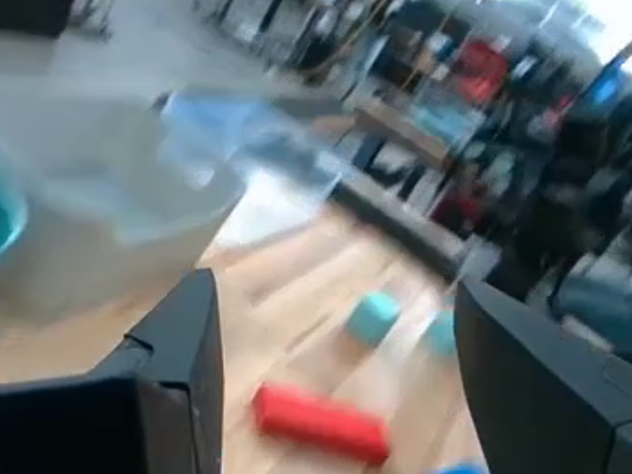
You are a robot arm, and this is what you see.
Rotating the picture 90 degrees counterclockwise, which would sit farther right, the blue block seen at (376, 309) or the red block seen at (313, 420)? the red block
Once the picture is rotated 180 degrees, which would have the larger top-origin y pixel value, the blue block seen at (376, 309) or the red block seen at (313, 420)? the blue block
